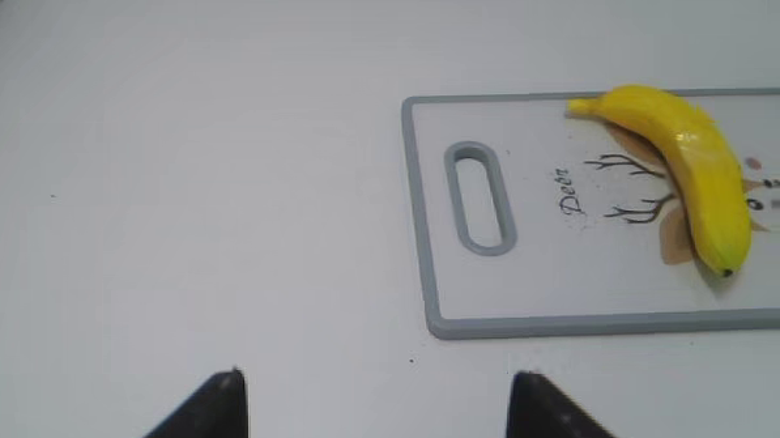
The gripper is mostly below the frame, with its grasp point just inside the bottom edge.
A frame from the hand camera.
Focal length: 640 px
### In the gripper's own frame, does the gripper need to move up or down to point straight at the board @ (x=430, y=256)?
down

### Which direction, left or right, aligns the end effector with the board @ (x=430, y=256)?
right

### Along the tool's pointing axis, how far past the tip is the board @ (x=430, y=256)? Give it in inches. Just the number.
11.7

